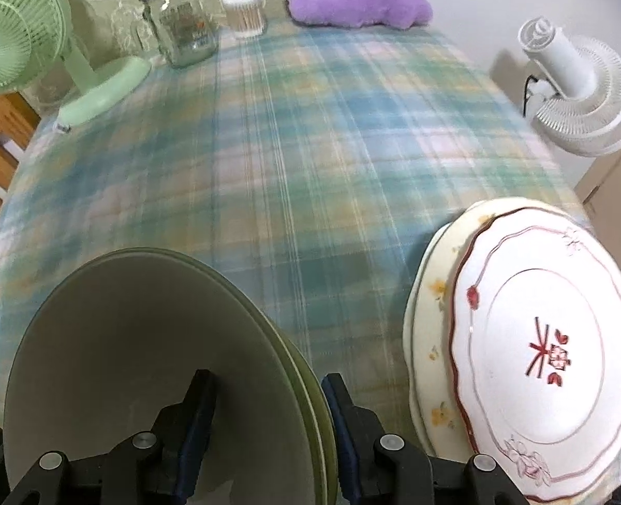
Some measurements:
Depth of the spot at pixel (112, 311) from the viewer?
Roughly 9.8 cm from the viewpoint.
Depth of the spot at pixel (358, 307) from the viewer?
Roughly 20.2 cm from the viewpoint.
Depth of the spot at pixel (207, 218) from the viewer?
Roughly 24.3 cm from the viewpoint.
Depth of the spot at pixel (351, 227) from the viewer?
Roughly 23.1 cm from the viewpoint.
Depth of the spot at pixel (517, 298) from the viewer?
Roughly 17.2 cm from the viewpoint.
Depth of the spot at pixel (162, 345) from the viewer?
Roughly 10.7 cm from the viewpoint.
